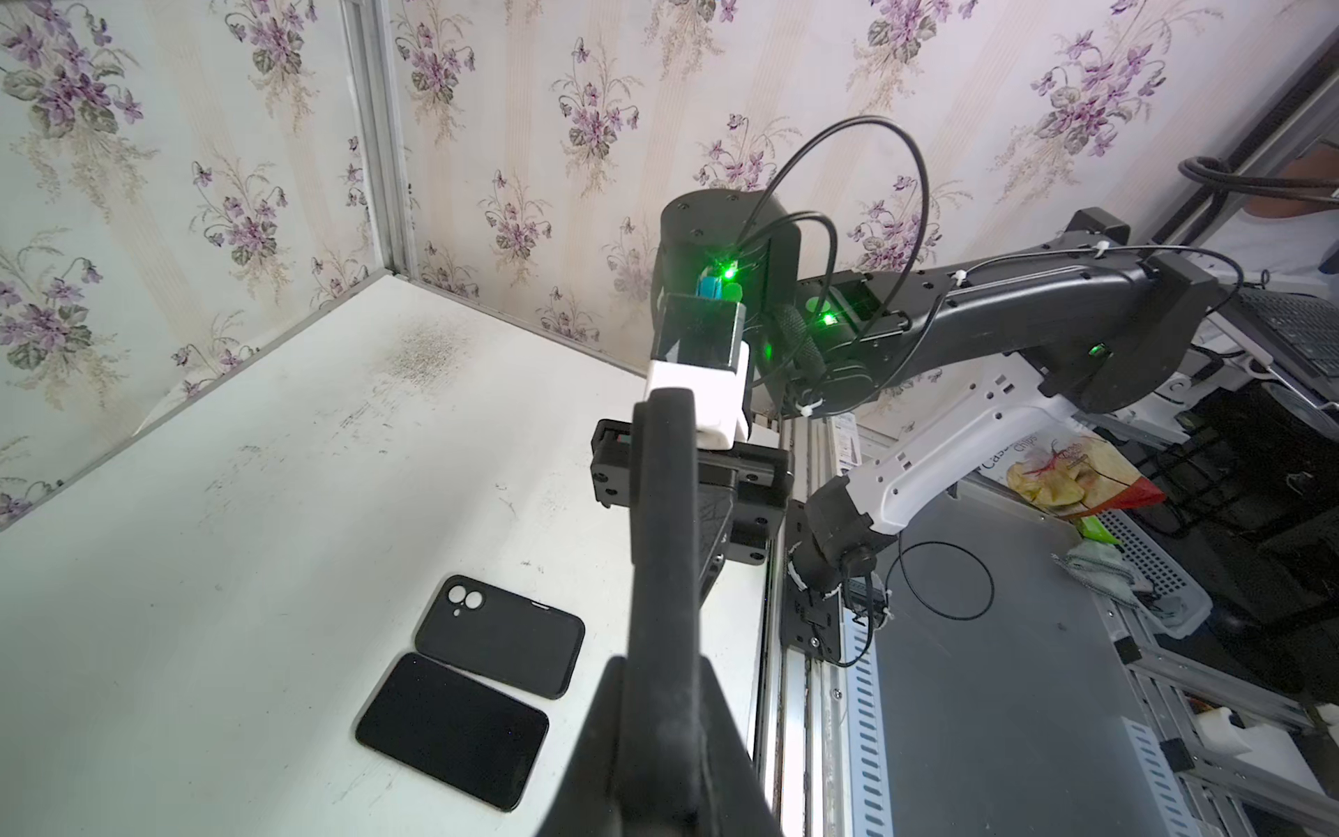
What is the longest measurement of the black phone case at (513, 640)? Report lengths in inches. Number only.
5.9
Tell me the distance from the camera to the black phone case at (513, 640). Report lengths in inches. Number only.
18.2
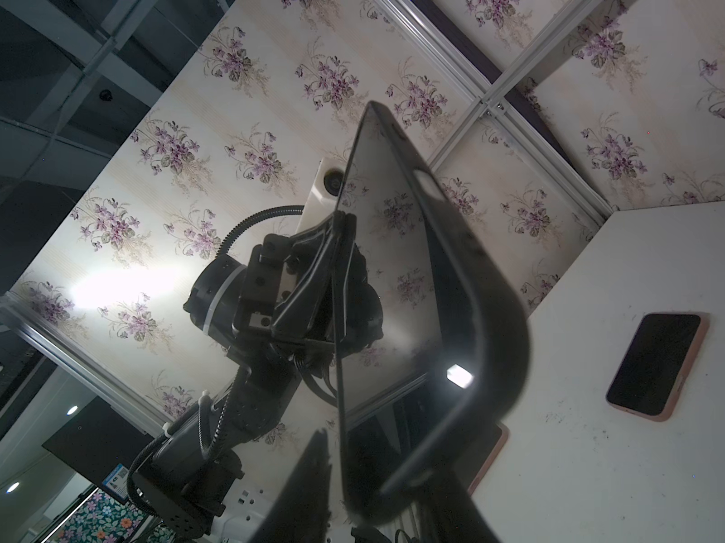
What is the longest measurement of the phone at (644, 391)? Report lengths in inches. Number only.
5.9
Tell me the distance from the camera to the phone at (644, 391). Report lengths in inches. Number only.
15.6
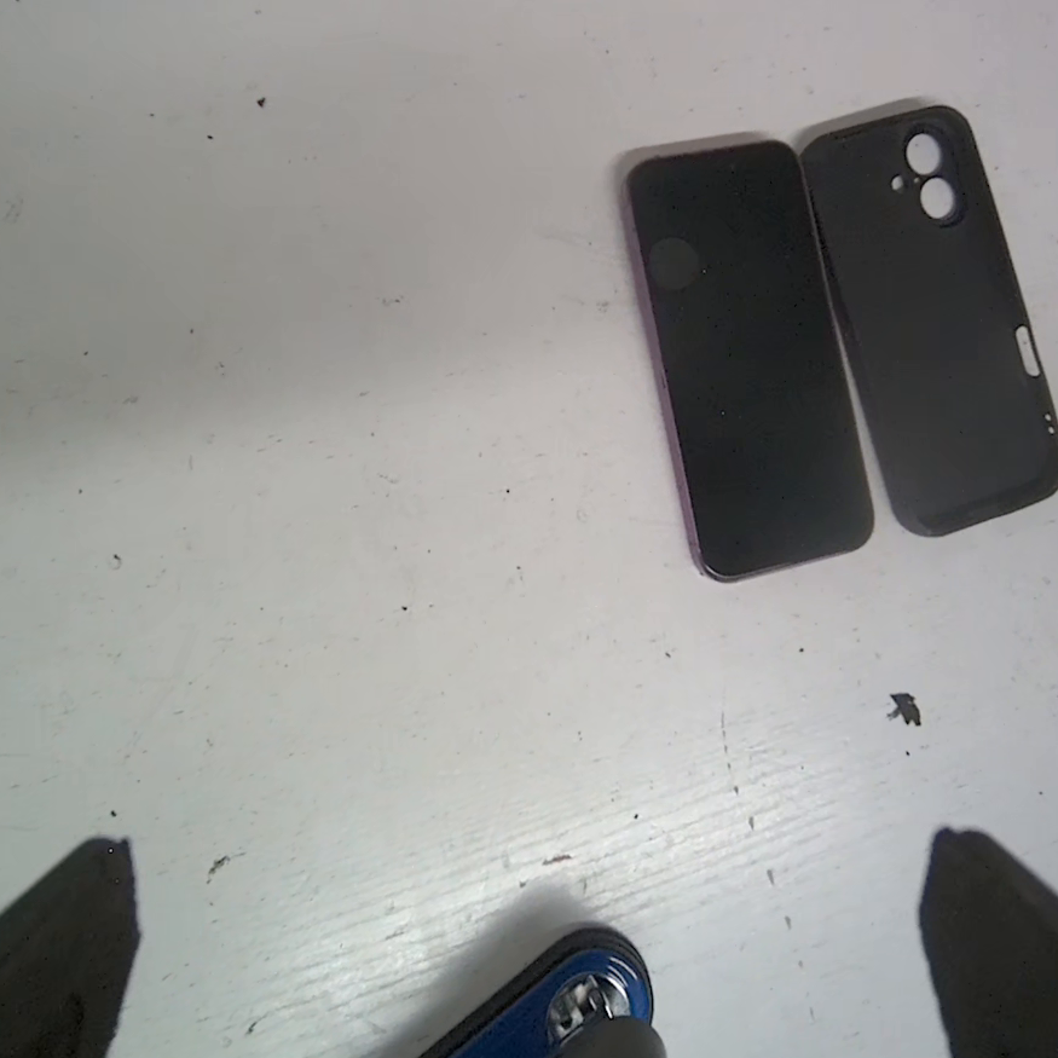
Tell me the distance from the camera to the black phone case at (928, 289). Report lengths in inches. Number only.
12.6
